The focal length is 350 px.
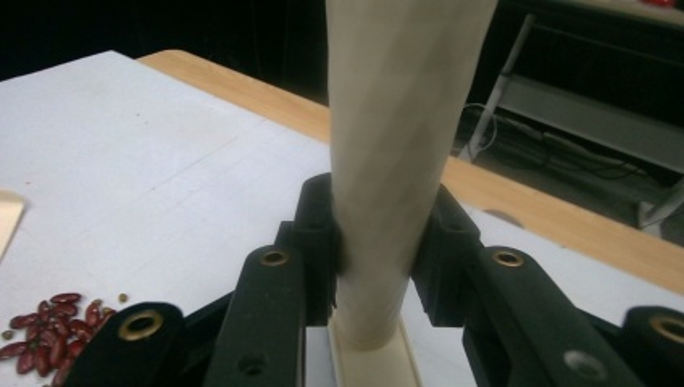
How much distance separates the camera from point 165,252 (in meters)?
0.253

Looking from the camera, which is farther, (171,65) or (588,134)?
(588,134)

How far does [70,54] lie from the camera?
42.39 inches

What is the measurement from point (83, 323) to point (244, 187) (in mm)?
150

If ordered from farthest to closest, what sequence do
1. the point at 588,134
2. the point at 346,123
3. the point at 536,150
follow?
the point at 536,150, the point at 588,134, the point at 346,123

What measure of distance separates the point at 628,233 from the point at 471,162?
125.5 centimetres

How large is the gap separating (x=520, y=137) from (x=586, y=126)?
420 millimetres

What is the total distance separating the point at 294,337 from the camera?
52mm

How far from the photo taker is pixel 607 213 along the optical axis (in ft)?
4.600

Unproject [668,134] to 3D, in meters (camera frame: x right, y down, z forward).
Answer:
(1.161, -0.208, 1.236)

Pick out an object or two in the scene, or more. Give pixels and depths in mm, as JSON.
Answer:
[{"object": "beans", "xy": [50, 331], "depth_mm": 200}]

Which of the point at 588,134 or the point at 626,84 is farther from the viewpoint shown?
the point at 588,134

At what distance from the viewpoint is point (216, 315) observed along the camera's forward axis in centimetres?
7.0

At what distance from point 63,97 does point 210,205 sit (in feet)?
0.819

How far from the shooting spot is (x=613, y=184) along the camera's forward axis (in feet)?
5.127

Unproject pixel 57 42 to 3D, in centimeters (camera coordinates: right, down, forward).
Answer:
(-84.4, -44.8, 103.5)

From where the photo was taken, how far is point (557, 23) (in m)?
1.227

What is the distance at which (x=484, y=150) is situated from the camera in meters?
1.644
